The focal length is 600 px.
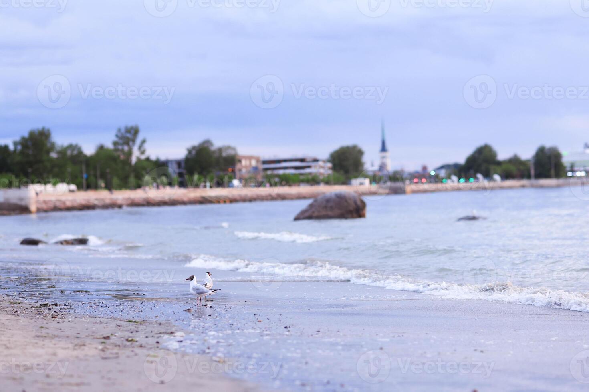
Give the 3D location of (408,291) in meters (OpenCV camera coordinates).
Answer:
(2.20, 1.86, 11.67)

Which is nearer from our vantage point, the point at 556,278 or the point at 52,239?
the point at 556,278

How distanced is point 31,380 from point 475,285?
28.5ft

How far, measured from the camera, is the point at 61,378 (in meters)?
5.30

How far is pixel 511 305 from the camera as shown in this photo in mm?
9773

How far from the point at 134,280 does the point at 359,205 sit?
25.0 meters

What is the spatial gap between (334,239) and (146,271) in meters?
9.78

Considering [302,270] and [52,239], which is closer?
[302,270]

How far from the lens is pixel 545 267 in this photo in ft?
45.7

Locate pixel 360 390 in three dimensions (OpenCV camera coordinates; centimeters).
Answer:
(58, 171, 529)

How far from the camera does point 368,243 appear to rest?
2159 cm

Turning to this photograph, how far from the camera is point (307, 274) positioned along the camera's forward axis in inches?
581

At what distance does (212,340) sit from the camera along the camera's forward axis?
23.2ft

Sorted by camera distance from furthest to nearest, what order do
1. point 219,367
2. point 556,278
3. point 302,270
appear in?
1. point 302,270
2. point 556,278
3. point 219,367

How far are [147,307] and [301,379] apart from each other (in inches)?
185

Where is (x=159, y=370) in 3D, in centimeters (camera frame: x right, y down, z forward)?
(-127, 164, 567)

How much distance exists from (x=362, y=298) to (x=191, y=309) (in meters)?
3.14

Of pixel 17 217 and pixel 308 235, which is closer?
pixel 308 235

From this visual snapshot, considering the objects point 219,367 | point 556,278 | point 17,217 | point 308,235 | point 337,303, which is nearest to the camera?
point 219,367

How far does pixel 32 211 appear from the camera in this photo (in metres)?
70.8

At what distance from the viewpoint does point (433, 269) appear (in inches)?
574

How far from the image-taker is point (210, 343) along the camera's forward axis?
6.93 m

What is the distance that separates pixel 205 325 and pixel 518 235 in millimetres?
17707
